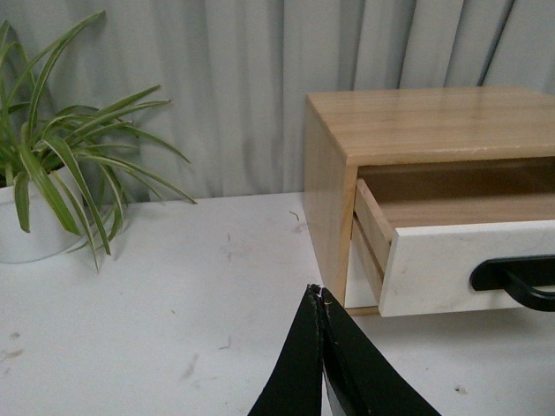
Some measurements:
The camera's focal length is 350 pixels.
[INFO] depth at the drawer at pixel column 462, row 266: 26.0 centimeters.
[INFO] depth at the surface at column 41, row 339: 40.4 centimeters.
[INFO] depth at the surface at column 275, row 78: 57.8 centimeters.
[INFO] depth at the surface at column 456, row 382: 35.9 centimeters.
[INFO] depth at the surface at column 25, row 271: 50.5 centimeters.
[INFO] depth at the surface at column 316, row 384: 6.4 centimeters.
